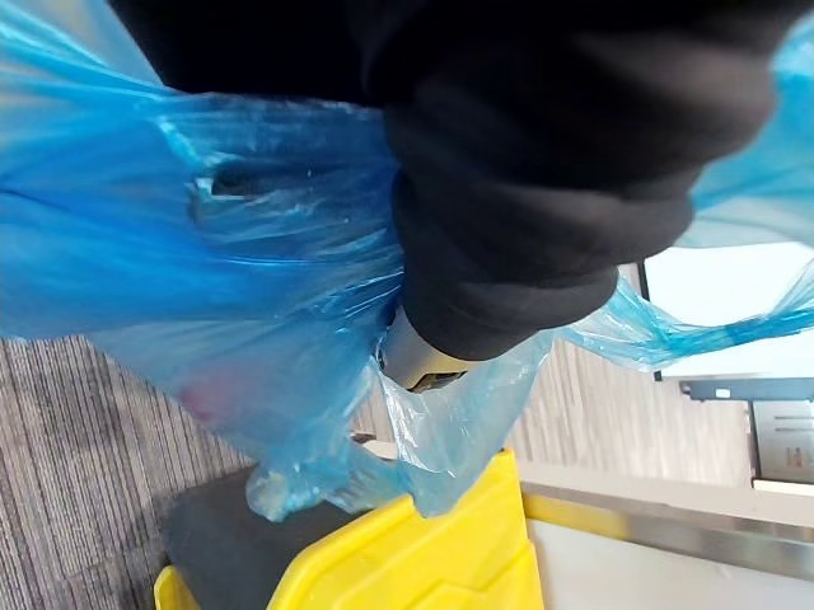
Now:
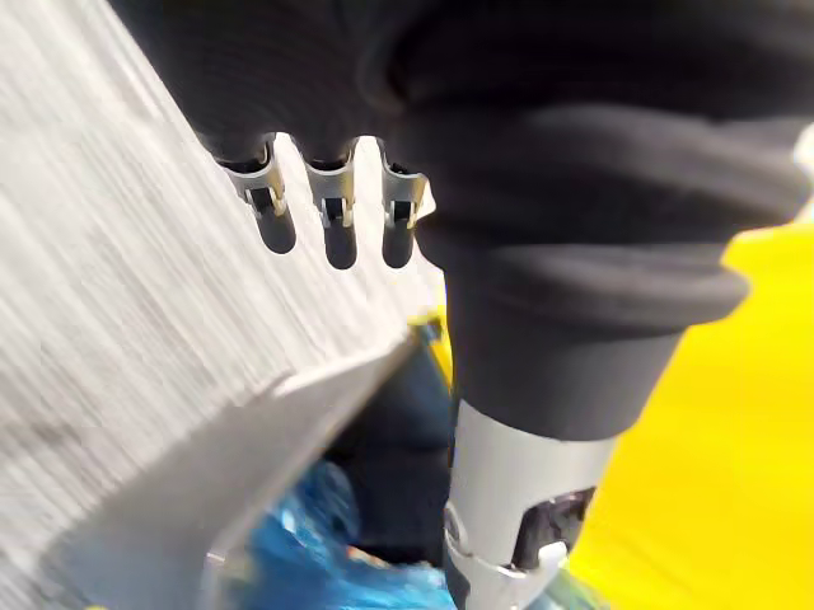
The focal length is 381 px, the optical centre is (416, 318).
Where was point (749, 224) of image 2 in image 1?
moved
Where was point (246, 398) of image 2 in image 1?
hidden
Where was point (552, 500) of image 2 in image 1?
moved
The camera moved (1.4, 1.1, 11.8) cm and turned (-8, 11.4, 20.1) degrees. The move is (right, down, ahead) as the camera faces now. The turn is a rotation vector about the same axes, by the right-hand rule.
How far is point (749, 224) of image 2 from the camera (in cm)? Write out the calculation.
Match in image 1: it moved, so can't triangulate
Depth: about 5.6 cm
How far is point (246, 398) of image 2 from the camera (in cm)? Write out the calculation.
Match in image 1: hidden, so can't triangulate
Depth: about 62.8 cm
